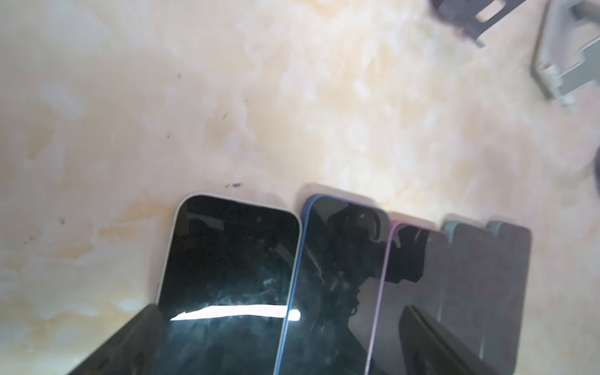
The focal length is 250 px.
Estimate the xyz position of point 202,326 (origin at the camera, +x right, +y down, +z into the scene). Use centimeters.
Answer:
(-5.1, 6.7, 12.9)

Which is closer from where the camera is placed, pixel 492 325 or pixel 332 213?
pixel 332 213

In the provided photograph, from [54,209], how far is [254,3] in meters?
0.143

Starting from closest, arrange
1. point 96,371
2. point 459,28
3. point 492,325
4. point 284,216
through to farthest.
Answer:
point 96,371 < point 284,216 < point 459,28 < point 492,325

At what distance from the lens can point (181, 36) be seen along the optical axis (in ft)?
0.405

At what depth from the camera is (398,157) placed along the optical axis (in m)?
0.206

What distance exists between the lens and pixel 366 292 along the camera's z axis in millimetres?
182

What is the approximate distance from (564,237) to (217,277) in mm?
461

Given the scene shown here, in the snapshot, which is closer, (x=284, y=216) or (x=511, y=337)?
(x=284, y=216)

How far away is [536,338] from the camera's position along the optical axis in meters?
0.333

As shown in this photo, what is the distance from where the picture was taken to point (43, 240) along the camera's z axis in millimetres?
100

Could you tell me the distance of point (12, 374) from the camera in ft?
0.318

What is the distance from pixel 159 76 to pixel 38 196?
7.2 cm

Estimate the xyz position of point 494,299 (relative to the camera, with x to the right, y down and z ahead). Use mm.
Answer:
(191, 102, 269)

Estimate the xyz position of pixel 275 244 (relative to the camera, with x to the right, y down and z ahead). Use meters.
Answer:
(-0.015, 0.031, 0.146)

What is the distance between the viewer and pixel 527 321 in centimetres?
32.2

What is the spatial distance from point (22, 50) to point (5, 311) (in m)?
0.102

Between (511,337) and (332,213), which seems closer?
(332,213)

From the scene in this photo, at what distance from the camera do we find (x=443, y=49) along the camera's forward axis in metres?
0.231

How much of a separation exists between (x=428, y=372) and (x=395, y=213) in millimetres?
130

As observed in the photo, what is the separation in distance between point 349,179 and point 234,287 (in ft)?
0.333

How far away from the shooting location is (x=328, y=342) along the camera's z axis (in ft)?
0.552

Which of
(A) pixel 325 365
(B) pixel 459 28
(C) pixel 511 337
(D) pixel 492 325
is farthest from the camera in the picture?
(C) pixel 511 337
